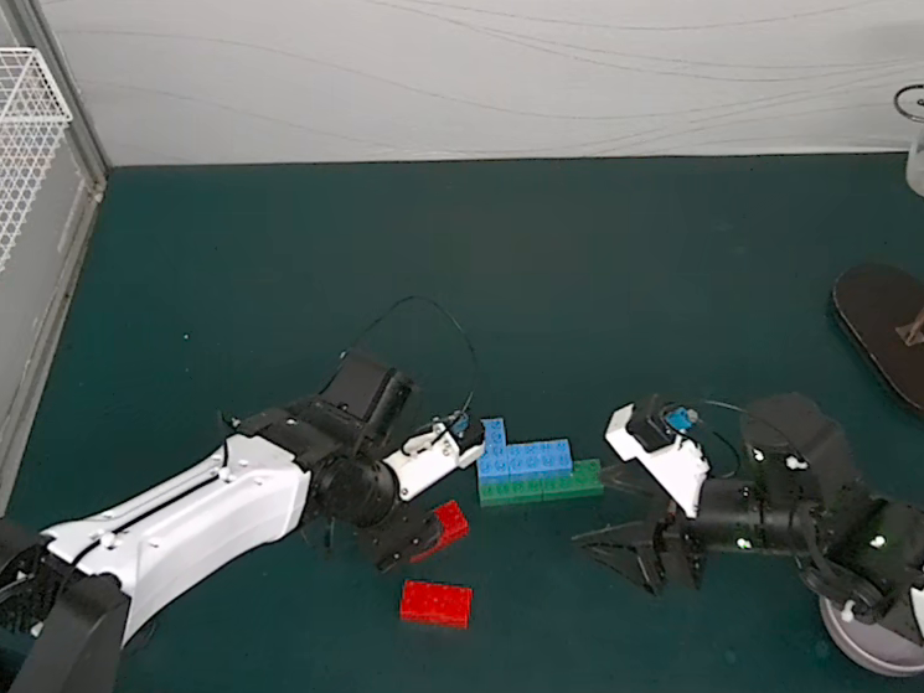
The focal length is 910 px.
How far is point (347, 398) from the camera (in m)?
0.71
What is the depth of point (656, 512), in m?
0.70
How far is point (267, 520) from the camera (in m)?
0.60
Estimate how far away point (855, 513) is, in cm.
64.9
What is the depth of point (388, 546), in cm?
77.8
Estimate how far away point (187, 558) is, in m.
0.52
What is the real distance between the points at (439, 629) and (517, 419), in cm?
21.7
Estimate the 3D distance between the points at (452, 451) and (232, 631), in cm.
27.6
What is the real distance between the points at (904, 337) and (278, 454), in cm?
75.7
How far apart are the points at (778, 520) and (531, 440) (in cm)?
32.0
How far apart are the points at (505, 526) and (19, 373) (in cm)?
61.3
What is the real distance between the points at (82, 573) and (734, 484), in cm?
46.8
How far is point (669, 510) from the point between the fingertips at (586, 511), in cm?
9.7
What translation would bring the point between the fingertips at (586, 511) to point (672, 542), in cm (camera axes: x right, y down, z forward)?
5.7, -0.2, -8.9
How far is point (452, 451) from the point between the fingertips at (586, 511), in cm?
12.8
